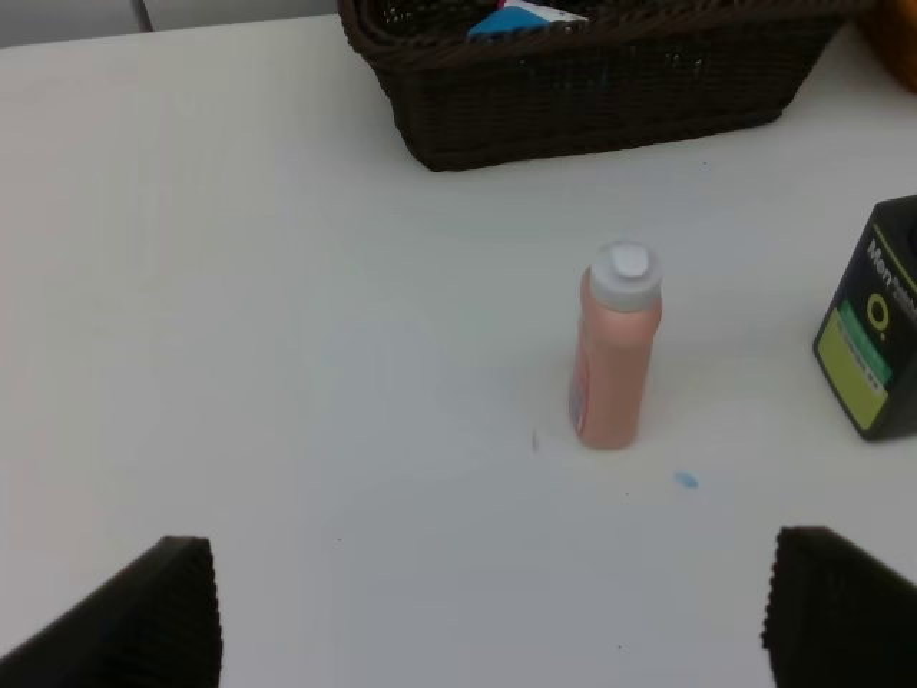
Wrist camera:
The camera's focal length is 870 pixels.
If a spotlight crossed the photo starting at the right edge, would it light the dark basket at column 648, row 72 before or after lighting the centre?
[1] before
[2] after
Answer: 1
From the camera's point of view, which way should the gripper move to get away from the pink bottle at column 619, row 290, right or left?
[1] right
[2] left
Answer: 2
